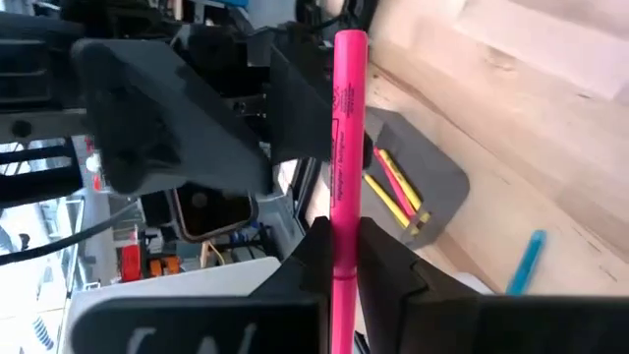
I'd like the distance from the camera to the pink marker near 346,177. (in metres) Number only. 0.096
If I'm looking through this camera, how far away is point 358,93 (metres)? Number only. 0.091
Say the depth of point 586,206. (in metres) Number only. 0.273
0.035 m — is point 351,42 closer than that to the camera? no
